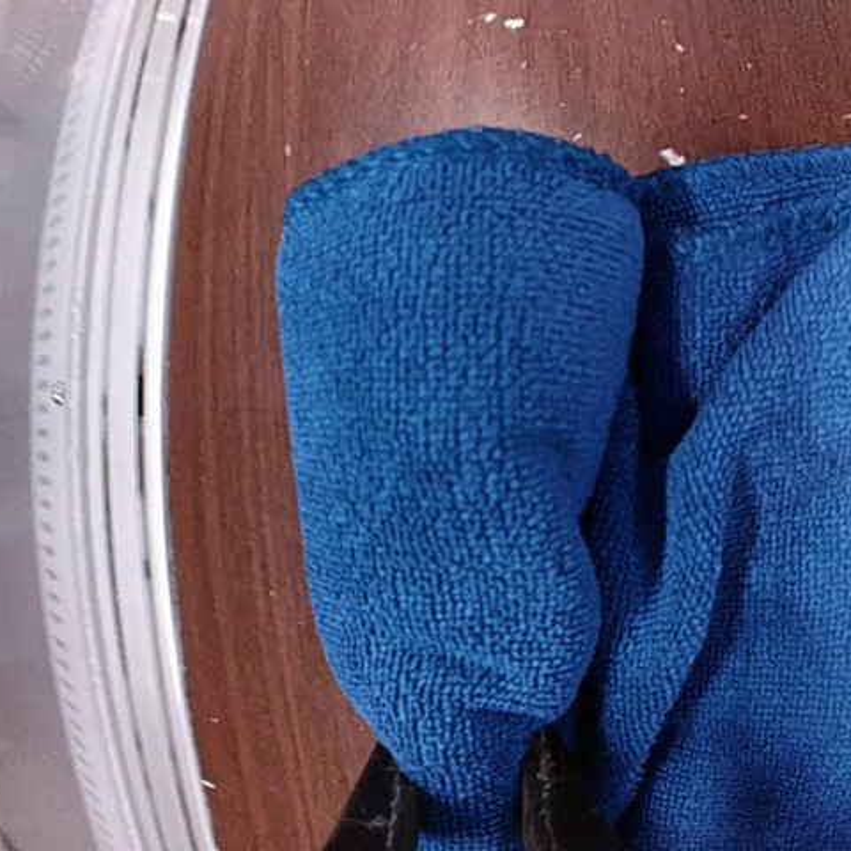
How far must you still advance to be level with the blue cloth seen at (656, 447) in cm? Just the number. 2
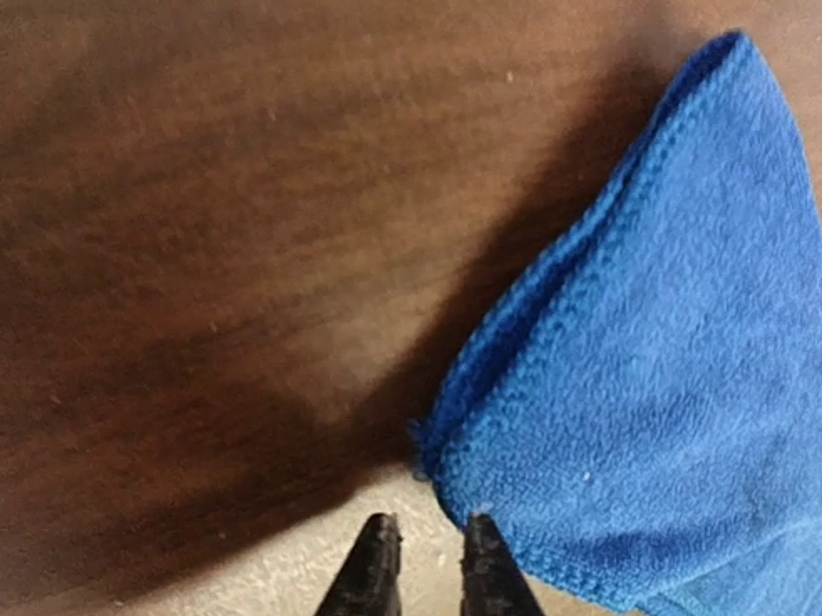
How far must you still advance to be level with the blue cloth seen at (653, 415) in cm? Just the number. 3
